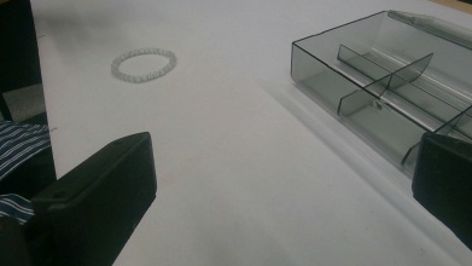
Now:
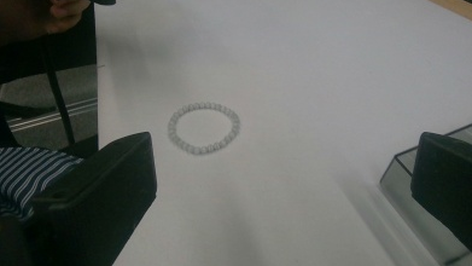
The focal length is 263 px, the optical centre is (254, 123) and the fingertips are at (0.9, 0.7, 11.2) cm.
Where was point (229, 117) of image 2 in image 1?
[167, 56]
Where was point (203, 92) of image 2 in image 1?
[142, 43]
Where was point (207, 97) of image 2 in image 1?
[145, 45]
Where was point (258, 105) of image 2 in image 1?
[193, 46]
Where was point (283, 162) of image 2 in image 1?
[215, 79]
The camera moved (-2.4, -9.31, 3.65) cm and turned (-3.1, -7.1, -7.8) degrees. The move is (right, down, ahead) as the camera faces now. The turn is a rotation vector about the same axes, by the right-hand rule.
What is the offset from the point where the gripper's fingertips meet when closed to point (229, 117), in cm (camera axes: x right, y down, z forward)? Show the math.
Match in image 1: (167, 56)
Lens distortion: small
Without the rotation = (167, 56) rotated by (3.1, 7.1, 7.8) degrees = (211, 34)
Shift in y = 34 - 117 = -83 px
Pixels from centre = 34 - 123 = -89 px
Depth = (focal length * move down - pixels from centre * move ahead) / shift = (263 * (-9.31) - (-89) * 3.65) / (-83) = (-2448.53 - (-324.85)) / (-83) = -2123.68 / (-83) = 25.6 cm
Right of the camera = (x - centre x) * depth / focal length = (229 - 254) * 25.6 / 263 = -2.4 cm
Down from the camera = (y - centre y) * depth / focal length = (117 - 123) * 25.6 / 263 = -0.6 cm
From the fingertips = (right, down, depth) - fingertips = (-2.4, -0.6, 25.6) - (0.9, 0.7, 11.2) = (-3.3, -1.3, 14.4) cm
Between the fingers? no
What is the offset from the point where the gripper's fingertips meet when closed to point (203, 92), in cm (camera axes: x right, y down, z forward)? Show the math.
Match in image 1: (142, 43)
Lens distortion: small
Without the rotation = (142, 43) rotated by (3.1, 7.1, 7.8) degrees = (189, 19)
Shift in y = 19 - 92 = -73 px
Pixels from centre = 19 - 123 = -104 px
Depth = (focal length * move down - pixels from centre * move ahead) / shift = (263 * (-9.31) - (-104) * 3.65) / (-73) = (-2448.53 - (-379.6)) / (-73) = -2068.93 / (-73) = 28.3 cm
Right of the camera = (x - centre x) * depth / focal length = (203 - 254) * 28.3 / 263 = -5.5 cm
Down from the camera = (y - centre y) * depth / focal length = (92 - 123) * 28.3 / 263 = -3.3 cm
From the fingertips = (right, down, depth) - fingertips = (-5.5, -3.3, 28.3) - (0.9, 0.7, 11.2) = (-6.4, -4.0, 17.1) cm
Between the fingers? no
